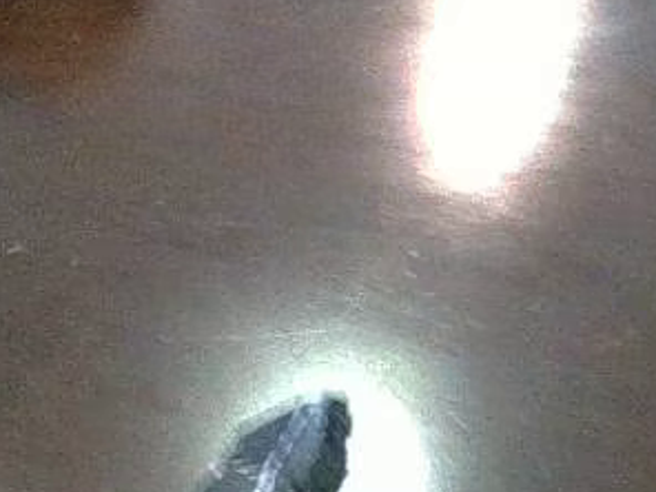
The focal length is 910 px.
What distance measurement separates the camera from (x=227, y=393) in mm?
186

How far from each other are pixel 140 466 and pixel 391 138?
0.405 ft

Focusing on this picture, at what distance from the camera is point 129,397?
0.600ft

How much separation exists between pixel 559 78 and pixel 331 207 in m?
0.101

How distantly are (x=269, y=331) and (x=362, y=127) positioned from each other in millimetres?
83

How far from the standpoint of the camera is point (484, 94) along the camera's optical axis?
0.277 metres

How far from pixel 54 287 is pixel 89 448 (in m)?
0.045

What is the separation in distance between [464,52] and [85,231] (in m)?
0.141

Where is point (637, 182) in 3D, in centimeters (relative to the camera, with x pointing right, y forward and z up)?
(8.7, 25.0, 1.8)

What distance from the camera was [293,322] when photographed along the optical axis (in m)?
0.202

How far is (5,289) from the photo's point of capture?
20.3 cm

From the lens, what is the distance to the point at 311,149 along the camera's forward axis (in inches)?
9.85

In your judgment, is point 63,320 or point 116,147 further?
point 116,147

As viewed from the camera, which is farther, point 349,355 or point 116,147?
point 116,147

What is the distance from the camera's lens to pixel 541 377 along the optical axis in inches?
7.65

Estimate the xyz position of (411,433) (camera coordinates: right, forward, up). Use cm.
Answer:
(1.7, 18.1, -3.8)

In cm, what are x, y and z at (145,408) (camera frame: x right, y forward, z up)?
(-3.6, 18.1, -3.3)

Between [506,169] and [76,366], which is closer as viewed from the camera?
[76,366]

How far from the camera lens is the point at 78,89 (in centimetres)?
26.4

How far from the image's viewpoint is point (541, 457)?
0.178 m

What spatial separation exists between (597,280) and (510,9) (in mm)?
135
